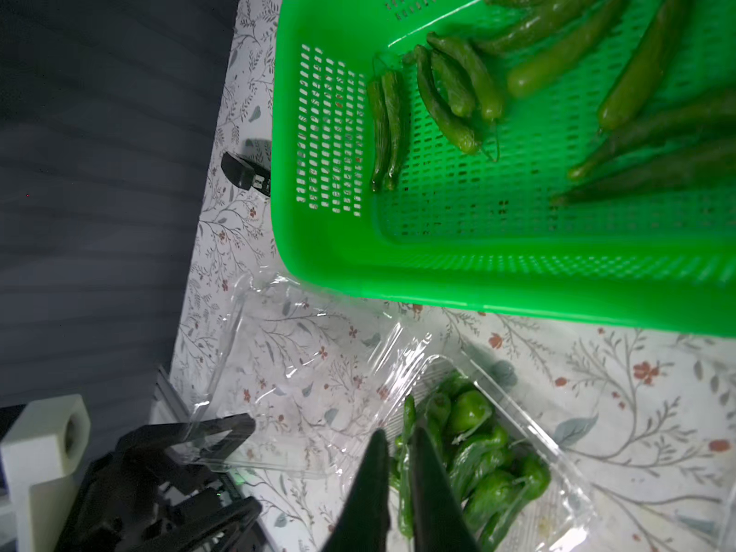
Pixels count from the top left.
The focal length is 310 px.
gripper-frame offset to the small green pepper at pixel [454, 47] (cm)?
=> Right by 4 centimeters, up by 13 centimeters and forward by 23 centimeters.
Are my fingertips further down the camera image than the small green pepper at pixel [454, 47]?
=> Yes.
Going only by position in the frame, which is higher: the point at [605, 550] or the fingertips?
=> The fingertips.
